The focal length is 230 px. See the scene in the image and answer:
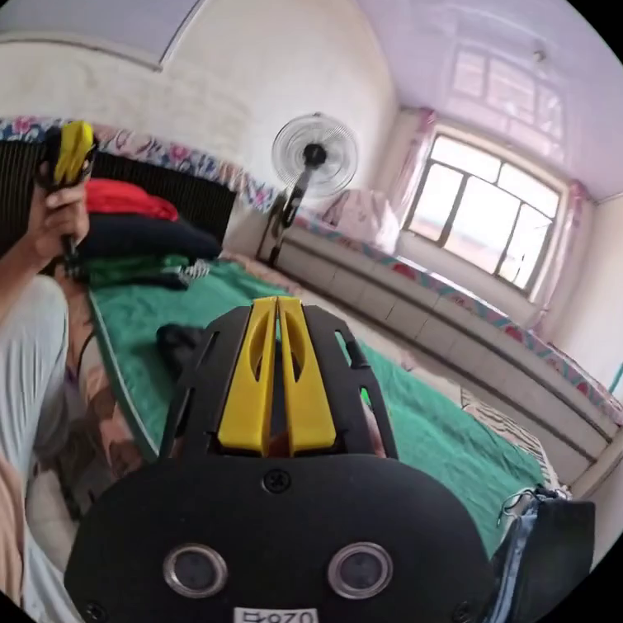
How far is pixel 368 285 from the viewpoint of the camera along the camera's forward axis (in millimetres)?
1790

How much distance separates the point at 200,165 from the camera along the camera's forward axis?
115.9cm

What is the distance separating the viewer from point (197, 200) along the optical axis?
1.28m

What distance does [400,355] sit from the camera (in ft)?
3.81

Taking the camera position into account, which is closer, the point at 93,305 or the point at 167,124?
the point at 93,305

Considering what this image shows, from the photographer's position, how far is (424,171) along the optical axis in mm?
3065

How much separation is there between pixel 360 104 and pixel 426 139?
4.429 feet

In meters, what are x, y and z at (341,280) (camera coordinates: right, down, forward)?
(0.246, -0.259, 1.907)

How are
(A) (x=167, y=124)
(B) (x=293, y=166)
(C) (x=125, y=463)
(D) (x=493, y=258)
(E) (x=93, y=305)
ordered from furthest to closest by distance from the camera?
(D) (x=493, y=258), (B) (x=293, y=166), (A) (x=167, y=124), (E) (x=93, y=305), (C) (x=125, y=463)

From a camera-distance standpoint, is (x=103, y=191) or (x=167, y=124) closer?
(x=103, y=191)

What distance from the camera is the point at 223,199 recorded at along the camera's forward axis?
1.43m

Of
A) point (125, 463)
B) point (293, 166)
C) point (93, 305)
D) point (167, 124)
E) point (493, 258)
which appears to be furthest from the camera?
point (493, 258)

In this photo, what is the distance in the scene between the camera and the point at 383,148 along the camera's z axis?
9.995 feet

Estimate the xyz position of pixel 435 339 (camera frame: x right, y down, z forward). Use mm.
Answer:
(913, 205, 1586)

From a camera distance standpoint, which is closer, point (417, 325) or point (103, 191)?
point (103, 191)

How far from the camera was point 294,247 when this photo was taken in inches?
80.95

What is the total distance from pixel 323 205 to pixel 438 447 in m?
2.67

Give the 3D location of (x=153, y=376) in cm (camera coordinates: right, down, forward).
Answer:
(-37.1, 15.7, 45.7)

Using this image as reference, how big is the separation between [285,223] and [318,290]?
65.1 cm

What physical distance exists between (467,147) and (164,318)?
443.5 centimetres

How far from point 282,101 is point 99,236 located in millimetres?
1819

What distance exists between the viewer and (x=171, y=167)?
1.02 metres

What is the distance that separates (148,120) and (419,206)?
3.55 metres
